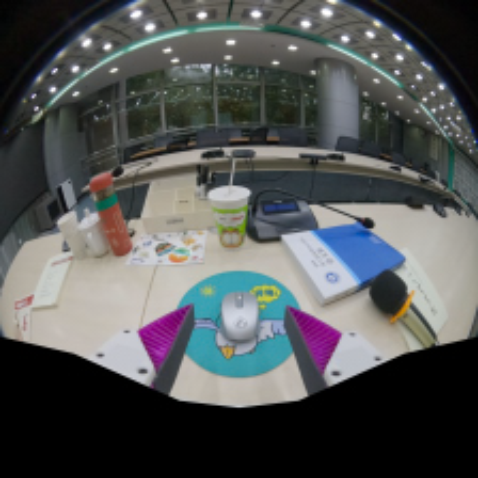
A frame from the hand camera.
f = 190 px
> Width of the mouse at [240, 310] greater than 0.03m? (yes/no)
yes
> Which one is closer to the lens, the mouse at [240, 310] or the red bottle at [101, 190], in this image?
the mouse
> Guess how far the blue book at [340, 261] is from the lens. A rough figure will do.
0.36m
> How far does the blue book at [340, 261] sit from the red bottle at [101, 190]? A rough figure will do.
0.57m
